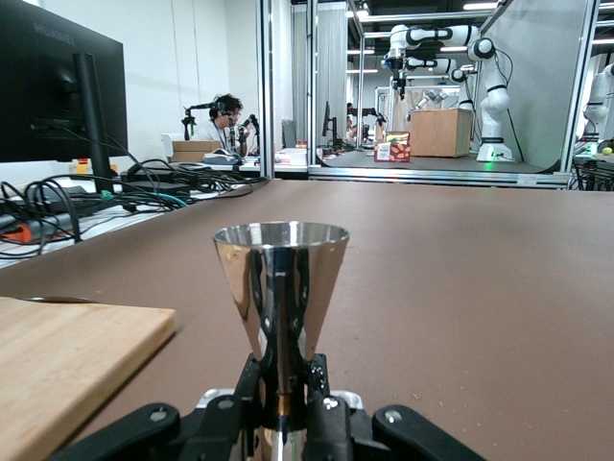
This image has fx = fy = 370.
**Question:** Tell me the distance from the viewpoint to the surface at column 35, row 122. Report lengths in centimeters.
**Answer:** 77.7 centimeters.

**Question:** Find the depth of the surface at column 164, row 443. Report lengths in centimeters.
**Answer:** 10.5 centimeters.

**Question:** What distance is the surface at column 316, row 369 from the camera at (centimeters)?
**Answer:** 14.3 centimeters.

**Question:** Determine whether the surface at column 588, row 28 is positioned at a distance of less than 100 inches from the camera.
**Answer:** Yes.

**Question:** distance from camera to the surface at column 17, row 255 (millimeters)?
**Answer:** 499 millimeters.

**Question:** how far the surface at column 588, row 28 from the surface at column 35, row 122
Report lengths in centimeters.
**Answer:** 199.4 centimeters.

